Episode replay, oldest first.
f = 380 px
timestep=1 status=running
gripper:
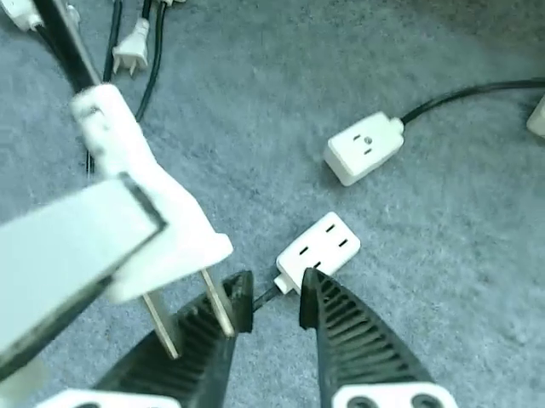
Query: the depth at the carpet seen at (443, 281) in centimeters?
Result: Approx. 24.7 centimetres.
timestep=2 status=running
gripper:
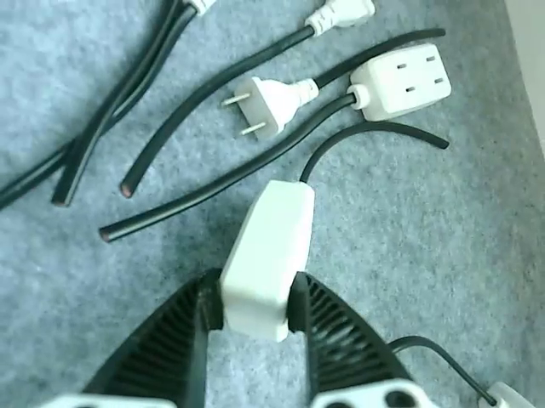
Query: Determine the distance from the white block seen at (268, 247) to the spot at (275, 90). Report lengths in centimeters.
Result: Approx. 6.9 centimetres.
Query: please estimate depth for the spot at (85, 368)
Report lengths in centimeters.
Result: Approx. 12.1 centimetres.
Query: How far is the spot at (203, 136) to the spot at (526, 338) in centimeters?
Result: Approx. 24.3 centimetres.
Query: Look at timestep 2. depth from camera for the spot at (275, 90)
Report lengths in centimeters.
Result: Approx. 15.2 centimetres.
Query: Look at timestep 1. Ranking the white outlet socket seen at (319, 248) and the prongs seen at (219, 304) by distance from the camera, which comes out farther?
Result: The white outlet socket.
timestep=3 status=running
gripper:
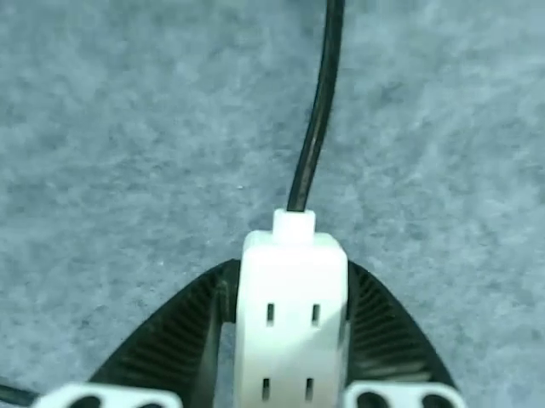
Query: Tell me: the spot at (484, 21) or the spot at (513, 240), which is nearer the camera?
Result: The spot at (484, 21).
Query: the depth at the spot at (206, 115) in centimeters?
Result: Approx. 10.4 centimetres.
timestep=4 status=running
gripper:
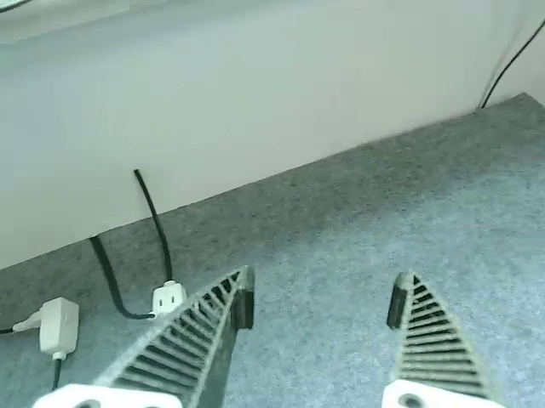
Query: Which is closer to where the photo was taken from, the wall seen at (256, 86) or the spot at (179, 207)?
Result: The wall seen at (256, 86).
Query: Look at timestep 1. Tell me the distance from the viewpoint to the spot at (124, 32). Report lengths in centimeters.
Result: Approx. 27.3 centimetres.
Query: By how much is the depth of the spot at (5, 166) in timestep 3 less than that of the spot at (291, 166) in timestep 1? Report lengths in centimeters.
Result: 15.2 centimetres.
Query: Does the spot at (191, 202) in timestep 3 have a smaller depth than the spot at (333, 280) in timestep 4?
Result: Yes.
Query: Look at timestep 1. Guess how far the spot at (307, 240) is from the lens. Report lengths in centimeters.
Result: Approx. 22.8 centimetres.
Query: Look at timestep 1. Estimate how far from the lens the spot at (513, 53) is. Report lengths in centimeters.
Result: Approx. 27.9 centimetres.
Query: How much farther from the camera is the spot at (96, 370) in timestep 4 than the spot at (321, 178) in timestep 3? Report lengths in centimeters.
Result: 24.5 centimetres.
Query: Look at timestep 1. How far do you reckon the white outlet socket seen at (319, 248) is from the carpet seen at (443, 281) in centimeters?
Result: Approx. 8.7 centimetres.
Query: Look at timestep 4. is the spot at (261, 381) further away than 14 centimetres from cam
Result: Yes.
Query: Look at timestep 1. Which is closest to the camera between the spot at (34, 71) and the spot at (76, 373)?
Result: The spot at (76, 373).
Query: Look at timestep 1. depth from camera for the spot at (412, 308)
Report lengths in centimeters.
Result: Approx. 24.4 centimetres.
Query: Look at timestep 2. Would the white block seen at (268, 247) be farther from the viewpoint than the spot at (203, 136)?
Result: No.
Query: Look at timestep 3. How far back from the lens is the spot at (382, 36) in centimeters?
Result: Approx. 9.9 centimetres.
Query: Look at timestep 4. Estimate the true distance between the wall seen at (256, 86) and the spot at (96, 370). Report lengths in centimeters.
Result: Approx. 30.5 centimetres.
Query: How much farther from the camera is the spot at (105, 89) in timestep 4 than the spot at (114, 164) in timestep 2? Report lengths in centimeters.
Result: 18.5 centimetres.
